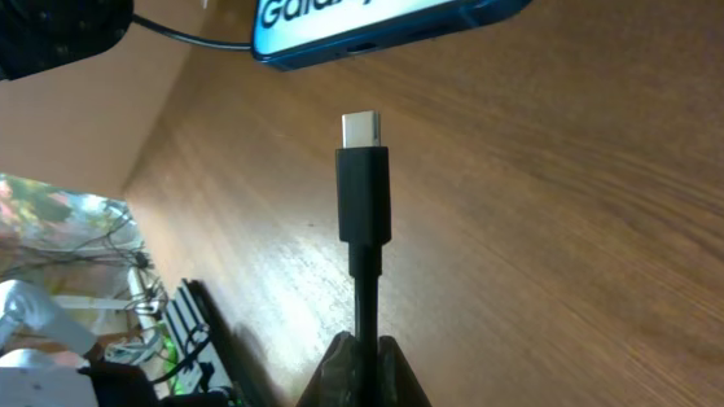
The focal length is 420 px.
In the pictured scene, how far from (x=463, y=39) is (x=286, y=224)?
0.862 feet

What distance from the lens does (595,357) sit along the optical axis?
251 mm

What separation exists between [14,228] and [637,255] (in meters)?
3.07

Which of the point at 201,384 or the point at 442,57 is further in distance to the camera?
the point at 201,384

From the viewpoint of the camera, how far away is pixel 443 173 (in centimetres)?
35.3

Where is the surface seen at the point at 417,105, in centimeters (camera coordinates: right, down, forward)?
(5.2, -9.1, 39.0)

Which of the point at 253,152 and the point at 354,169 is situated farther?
the point at 253,152

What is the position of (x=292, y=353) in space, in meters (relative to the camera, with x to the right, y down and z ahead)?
(-0.069, 0.148, 0.418)

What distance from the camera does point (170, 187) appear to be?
0.69 meters

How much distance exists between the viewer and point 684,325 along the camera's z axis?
0.23 m

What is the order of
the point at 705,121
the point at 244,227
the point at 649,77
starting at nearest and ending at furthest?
the point at 705,121
the point at 649,77
the point at 244,227

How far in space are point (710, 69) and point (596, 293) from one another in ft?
0.50

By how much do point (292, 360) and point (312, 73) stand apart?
0.33m

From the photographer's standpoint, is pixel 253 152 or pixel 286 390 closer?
pixel 286 390

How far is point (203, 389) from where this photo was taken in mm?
444

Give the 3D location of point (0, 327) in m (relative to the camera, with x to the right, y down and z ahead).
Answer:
(-1.347, 0.461, 1.589)

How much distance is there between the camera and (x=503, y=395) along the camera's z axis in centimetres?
28.0

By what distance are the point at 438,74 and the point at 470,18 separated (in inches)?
12.75

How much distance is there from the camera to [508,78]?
335 mm

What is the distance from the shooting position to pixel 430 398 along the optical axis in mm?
313

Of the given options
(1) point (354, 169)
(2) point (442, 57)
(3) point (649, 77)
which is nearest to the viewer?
(1) point (354, 169)

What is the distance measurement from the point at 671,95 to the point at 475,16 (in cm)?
25.6

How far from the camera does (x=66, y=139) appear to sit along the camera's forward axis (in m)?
0.74
